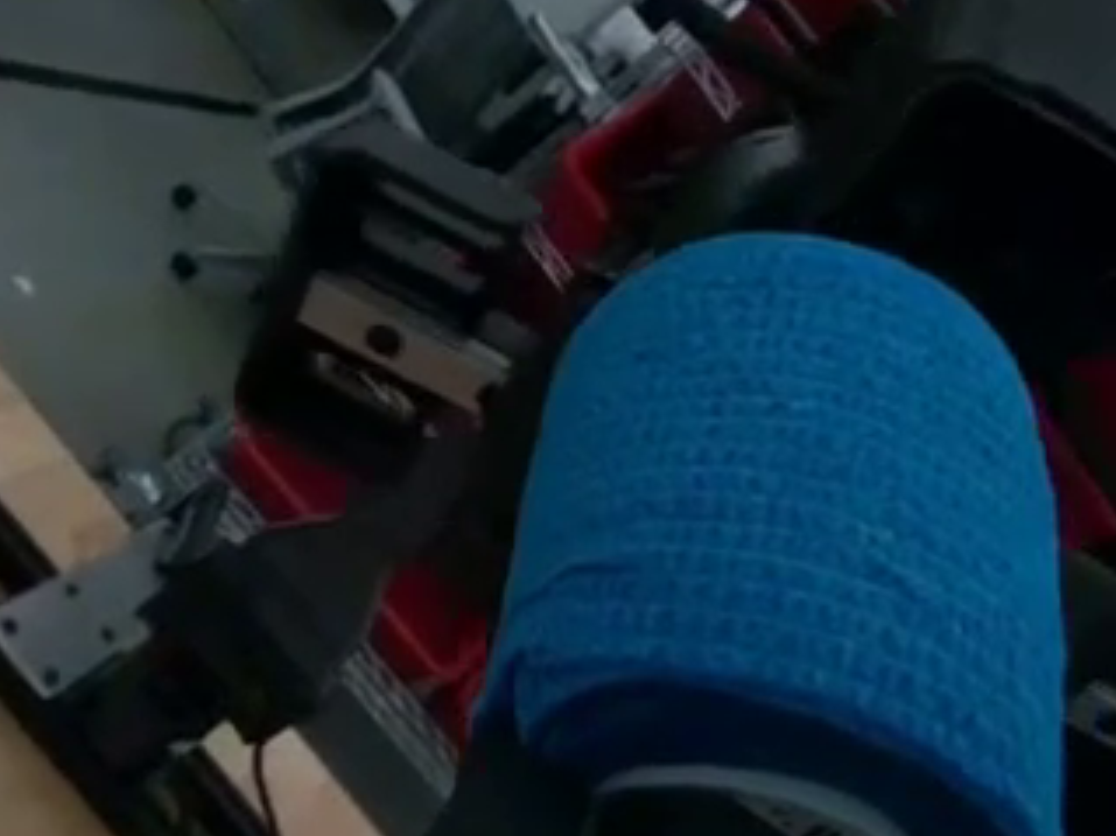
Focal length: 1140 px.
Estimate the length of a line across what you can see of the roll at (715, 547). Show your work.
Real size ≈ 5.1 cm
Endpoints: (523, 495), (1070, 644)
Size in pixels = √((1070 − 523)² + (644 − 495)²) = 567 px
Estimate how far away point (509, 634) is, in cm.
10.0
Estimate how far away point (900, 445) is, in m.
0.096
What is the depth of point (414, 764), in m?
2.030
